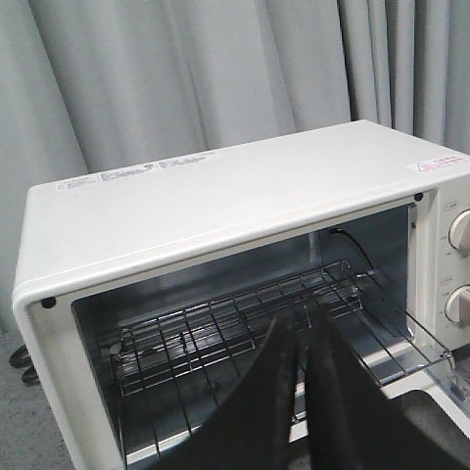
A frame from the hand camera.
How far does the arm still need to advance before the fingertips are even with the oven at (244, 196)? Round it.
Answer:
10 in.
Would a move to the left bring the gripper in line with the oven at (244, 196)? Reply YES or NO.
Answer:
YES.
